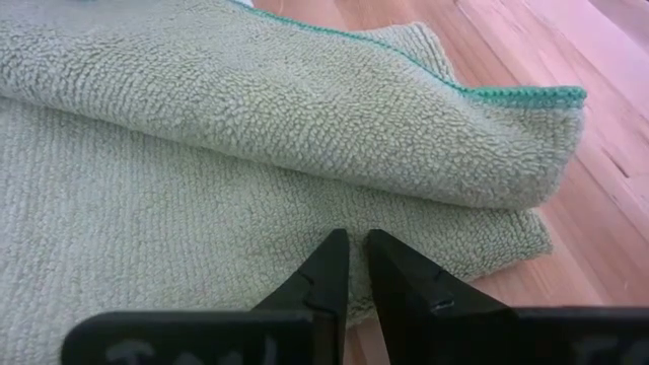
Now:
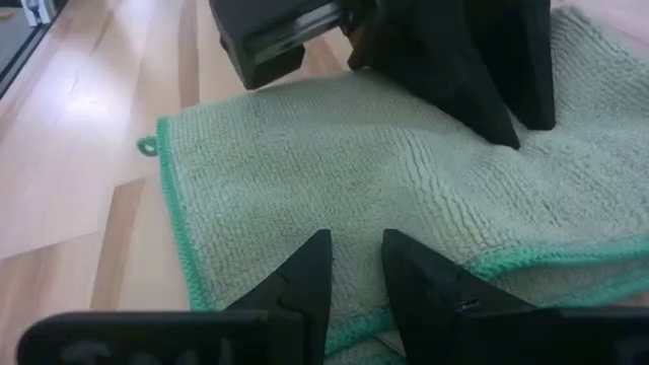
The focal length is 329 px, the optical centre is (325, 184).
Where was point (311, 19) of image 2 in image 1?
moved
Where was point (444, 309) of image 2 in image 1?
on the gripper
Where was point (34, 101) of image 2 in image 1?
out of view
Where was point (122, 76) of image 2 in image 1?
out of view
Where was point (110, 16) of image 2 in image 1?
out of view
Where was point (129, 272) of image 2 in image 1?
out of view
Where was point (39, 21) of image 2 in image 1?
out of view
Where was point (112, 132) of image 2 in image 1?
out of view
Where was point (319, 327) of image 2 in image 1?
on the gripper
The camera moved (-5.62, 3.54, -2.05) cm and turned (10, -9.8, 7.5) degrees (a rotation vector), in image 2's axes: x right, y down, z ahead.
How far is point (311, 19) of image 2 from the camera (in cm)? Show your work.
Match in image 1: it moved, so can't triangulate
Depth by eye ≈ 11.9 cm
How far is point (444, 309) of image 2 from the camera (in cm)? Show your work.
Match in image 1: it moves with the camera, so can't triangulate
Depth by eye ≈ 6.3 cm
